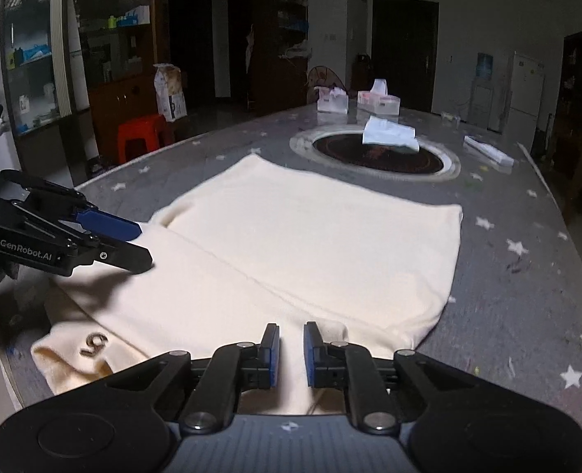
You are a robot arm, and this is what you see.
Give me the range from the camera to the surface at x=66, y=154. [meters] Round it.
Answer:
1.54 meters
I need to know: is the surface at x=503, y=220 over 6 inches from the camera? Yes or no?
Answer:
Yes
